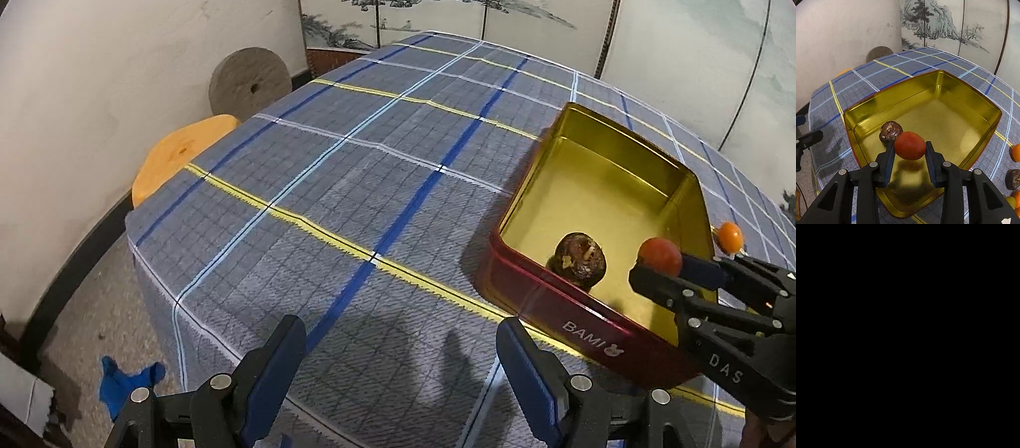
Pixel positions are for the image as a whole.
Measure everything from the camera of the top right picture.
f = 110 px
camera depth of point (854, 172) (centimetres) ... 7
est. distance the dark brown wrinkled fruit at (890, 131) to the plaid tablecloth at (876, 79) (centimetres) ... 21
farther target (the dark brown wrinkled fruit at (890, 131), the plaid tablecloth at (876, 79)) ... plaid tablecloth
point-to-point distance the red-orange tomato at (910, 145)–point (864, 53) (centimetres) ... 162
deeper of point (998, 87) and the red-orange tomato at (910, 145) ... point (998, 87)
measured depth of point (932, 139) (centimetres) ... 17
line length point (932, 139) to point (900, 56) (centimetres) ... 41
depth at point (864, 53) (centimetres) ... 129
